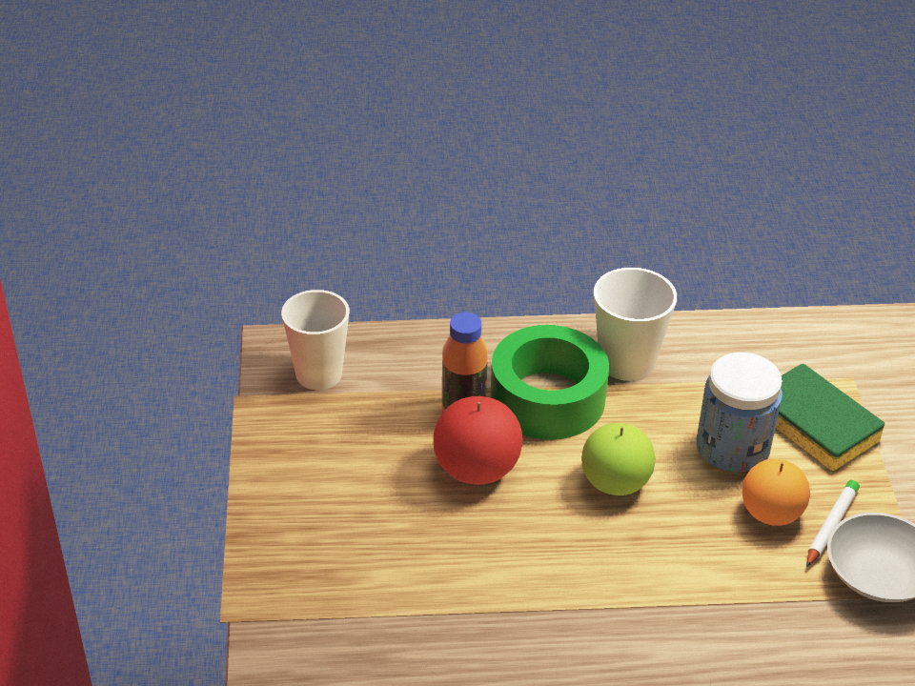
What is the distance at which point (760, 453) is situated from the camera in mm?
1525

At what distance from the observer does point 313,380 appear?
1607 millimetres

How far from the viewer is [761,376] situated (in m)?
1.497

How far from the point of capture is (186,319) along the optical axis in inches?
111.58

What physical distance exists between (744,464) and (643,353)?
0.513 feet

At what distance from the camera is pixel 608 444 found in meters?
1.481

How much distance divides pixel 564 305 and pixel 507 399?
1.333 meters

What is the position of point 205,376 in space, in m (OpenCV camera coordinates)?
(-0.426, 0.057, 2.726)

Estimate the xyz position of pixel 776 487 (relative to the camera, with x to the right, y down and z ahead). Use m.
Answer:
(0.288, 0.130, 1.456)

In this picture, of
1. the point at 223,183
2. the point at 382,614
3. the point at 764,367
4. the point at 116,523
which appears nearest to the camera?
the point at 382,614

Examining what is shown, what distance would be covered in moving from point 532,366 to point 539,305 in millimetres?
1253

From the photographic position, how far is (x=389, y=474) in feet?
5.025

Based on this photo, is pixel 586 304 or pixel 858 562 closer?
pixel 858 562

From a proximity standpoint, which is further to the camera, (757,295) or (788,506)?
(757,295)

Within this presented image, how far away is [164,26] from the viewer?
3560 mm

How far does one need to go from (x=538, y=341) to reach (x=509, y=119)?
1762mm

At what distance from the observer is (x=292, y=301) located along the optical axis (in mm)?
1593

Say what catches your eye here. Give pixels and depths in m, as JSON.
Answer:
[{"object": "cup", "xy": [630, 336], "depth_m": 1.583}]
